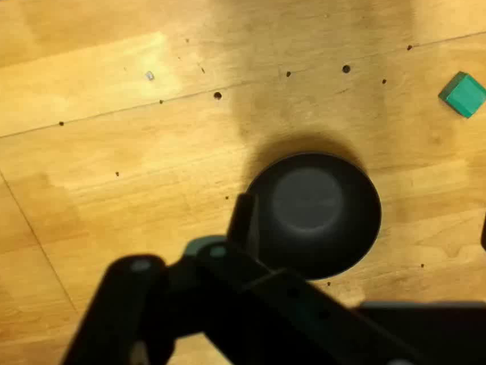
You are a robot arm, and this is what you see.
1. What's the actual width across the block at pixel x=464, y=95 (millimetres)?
about 43 millimetres
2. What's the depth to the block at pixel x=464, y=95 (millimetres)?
about 448 millimetres
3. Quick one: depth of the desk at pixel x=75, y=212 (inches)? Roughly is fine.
about 20 inches
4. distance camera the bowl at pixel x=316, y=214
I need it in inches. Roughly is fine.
about 20 inches
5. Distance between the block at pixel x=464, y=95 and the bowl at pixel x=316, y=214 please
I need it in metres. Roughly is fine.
about 0.21 metres
